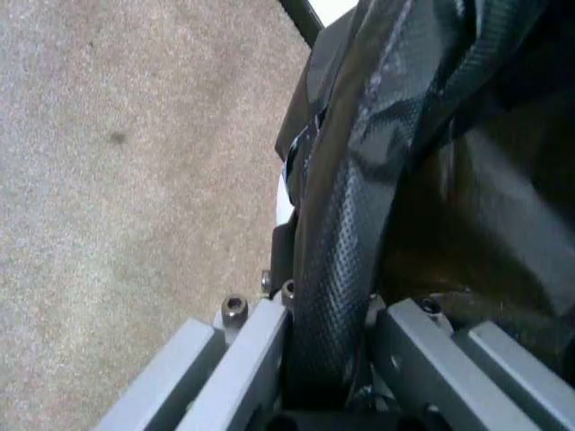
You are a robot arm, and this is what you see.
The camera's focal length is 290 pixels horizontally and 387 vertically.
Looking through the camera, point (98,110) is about 0.377 m away.
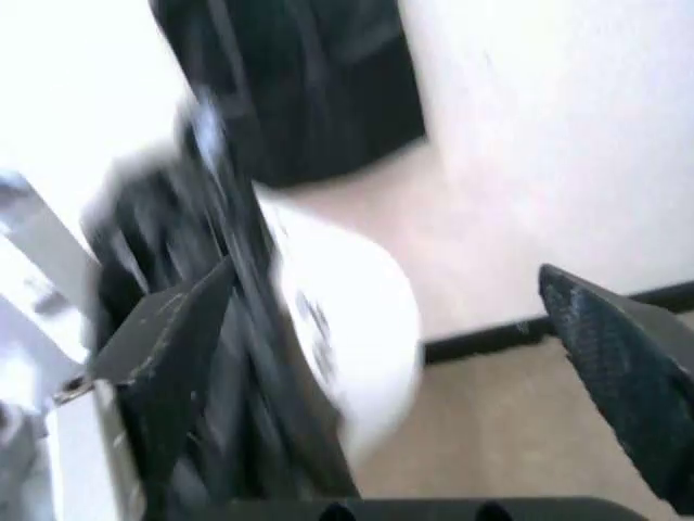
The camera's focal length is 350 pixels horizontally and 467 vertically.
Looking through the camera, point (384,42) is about 0.417 m away.
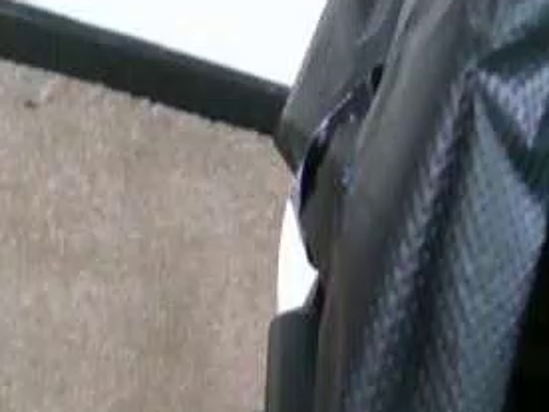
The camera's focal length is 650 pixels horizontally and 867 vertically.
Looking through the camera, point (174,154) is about 0.611 m away.
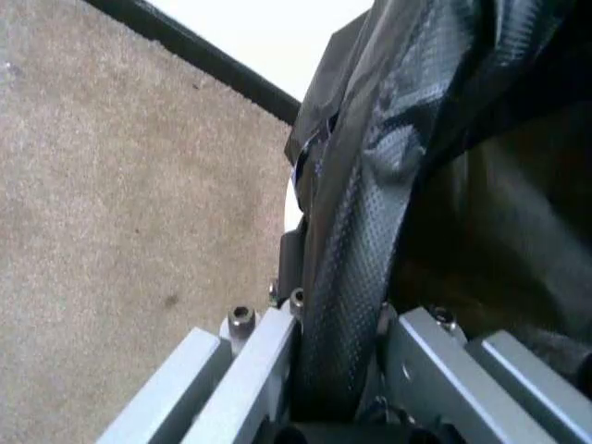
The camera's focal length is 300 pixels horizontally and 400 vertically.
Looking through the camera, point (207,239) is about 0.480 m away.
